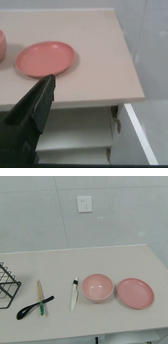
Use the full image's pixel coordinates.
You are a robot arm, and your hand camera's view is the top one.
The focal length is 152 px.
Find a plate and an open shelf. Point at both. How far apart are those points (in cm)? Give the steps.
Plate: pixel (44, 58), depth ≈ 48.5 cm
Open shelf: pixel (75, 130), depth ≈ 71.9 cm
Gap across the image ≈ 31.0 cm
Depth gap = 71.9 - 48.5 = 23.4 cm
Total distance = sqrt(gap across the image^2 + depth gap^2) = sqrt(31.0^2 + 23.4^2) = 38.8 cm
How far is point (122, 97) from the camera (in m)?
0.40
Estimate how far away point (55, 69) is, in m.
0.45
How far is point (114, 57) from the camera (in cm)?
51.2
